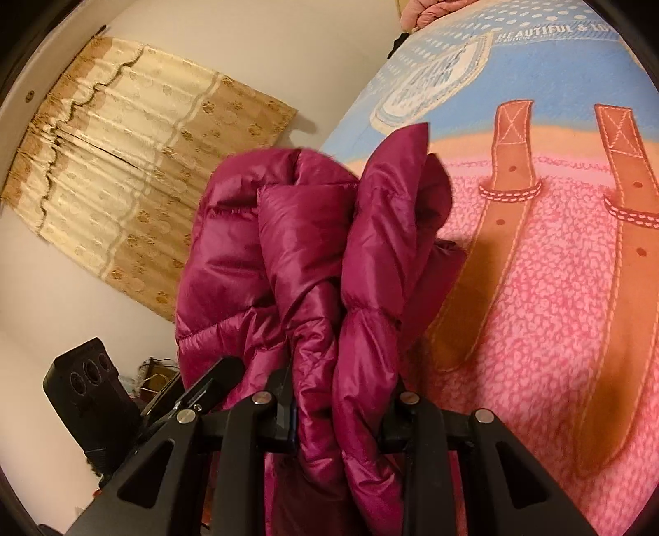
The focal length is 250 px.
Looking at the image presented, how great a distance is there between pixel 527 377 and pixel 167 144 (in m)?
1.619

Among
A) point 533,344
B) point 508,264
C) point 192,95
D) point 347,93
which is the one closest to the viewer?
point 533,344

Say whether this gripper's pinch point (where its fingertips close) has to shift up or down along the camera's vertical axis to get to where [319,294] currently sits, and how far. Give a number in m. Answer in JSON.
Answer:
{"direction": "up", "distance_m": 0.032}

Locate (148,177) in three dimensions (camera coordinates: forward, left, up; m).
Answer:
(1.043, 1.025, 0.590)

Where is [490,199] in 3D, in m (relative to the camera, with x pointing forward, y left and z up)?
(0.151, -0.115, 0.061)

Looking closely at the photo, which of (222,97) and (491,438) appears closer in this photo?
(491,438)

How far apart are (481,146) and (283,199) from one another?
187 mm

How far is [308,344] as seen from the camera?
3.52 inches

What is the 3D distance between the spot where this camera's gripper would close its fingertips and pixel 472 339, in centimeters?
8.1

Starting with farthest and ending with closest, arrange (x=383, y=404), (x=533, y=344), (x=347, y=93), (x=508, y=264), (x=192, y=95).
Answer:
(x=347, y=93), (x=192, y=95), (x=508, y=264), (x=533, y=344), (x=383, y=404)

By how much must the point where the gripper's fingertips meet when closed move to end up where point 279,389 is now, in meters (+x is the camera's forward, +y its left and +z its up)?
(-0.045, 0.020, -0.001)

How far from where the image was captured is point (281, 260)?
0.100m

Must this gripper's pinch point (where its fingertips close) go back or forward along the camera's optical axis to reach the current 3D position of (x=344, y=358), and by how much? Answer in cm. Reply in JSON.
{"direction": "back", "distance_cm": 4.8}

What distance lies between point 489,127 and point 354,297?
0.718ft

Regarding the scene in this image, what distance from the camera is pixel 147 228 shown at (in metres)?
1.126

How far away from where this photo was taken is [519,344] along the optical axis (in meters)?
0.105

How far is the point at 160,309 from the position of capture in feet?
4.191

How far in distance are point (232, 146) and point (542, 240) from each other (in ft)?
4.957

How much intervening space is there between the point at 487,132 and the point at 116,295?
1.783 meters

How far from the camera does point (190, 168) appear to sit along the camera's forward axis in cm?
112.9

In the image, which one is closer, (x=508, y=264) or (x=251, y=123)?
(x=508, y=264)

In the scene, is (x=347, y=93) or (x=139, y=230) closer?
(x=139, y=230)

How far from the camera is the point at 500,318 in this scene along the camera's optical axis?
12.1 centimetres

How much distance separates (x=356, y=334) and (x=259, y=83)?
175.4cm

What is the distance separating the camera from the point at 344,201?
0.363 ft

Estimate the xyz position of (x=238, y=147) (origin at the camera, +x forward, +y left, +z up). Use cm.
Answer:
(123.1, 54.3, 78.3)

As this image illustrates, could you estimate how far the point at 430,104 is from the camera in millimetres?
273
